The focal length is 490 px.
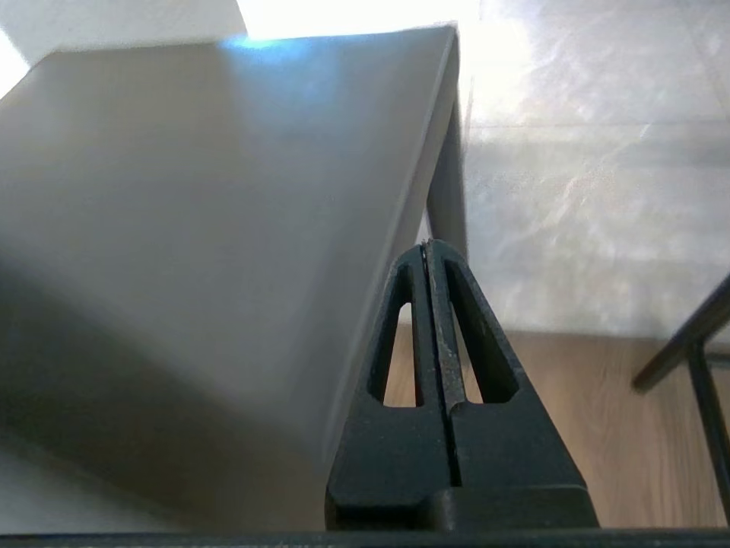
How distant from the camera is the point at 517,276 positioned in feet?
3.11

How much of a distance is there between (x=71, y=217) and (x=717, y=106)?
1390 mm

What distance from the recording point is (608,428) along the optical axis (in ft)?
2.42

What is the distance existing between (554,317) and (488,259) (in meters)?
0.18

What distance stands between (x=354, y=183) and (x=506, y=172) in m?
0.96

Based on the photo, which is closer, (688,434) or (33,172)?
(33,172)

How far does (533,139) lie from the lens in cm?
119.2

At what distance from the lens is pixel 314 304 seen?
214mm

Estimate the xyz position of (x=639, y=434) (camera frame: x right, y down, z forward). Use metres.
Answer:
(0.422, 0.245, 0.726)

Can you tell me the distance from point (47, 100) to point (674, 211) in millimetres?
1062

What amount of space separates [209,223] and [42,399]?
0.11 metres

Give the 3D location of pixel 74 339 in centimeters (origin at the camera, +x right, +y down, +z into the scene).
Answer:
(-13.1, 2.9, 22.7)

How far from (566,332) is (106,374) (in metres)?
0.80

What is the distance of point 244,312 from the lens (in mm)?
219

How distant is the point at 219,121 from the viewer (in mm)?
340

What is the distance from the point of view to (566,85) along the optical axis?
1303 millimetres

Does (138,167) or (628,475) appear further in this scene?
(628,475)

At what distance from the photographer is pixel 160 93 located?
39.1cm

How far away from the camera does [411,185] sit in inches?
10.11

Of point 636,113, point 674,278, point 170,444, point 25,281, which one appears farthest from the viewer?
point 636,113

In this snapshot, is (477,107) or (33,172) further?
(477,107)

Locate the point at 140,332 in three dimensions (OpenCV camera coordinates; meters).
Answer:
(-0.100, 0.026, 0.223)

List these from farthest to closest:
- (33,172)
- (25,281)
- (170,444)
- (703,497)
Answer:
(703,497)
(33,172)
(25,281)
(170,444)
